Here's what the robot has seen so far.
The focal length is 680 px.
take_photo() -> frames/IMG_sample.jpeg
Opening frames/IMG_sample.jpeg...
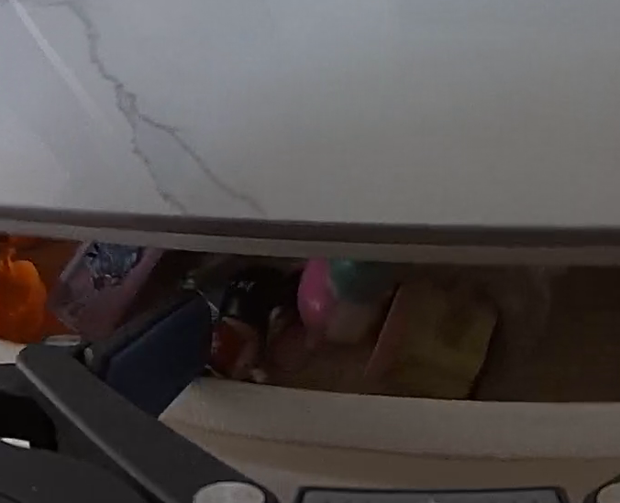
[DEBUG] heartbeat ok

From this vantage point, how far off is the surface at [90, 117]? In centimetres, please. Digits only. 17
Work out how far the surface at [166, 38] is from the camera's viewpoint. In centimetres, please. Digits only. 17
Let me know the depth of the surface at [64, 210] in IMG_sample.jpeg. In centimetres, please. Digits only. 15
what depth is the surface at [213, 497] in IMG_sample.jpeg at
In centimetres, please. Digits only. 6
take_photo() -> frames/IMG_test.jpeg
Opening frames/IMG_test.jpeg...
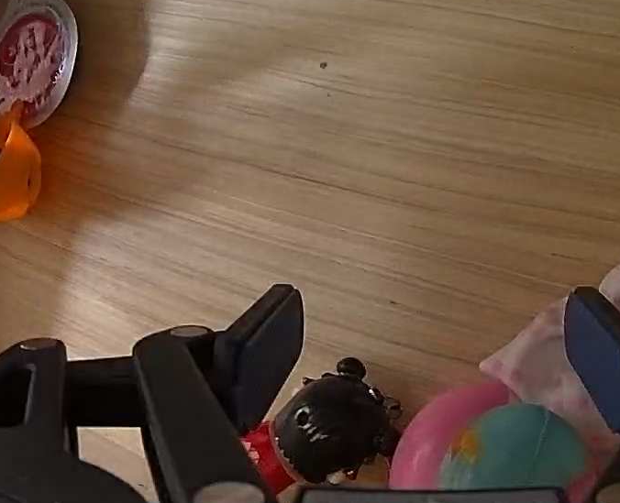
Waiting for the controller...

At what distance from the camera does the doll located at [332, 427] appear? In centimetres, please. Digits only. 17
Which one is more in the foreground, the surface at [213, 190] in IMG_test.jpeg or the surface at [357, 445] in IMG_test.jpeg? surface at [357, 445] in IMG_test.jpeg
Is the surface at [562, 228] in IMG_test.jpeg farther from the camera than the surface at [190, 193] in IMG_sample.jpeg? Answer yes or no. yes
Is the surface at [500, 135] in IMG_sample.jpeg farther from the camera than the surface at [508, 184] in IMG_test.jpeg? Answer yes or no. no
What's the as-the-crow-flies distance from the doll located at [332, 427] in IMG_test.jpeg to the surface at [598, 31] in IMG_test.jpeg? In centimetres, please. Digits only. 15
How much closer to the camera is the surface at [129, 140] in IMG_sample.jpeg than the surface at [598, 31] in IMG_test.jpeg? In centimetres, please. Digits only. 4
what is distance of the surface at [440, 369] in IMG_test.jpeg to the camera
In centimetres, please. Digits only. 21
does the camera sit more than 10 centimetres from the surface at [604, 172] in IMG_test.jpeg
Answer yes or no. yes
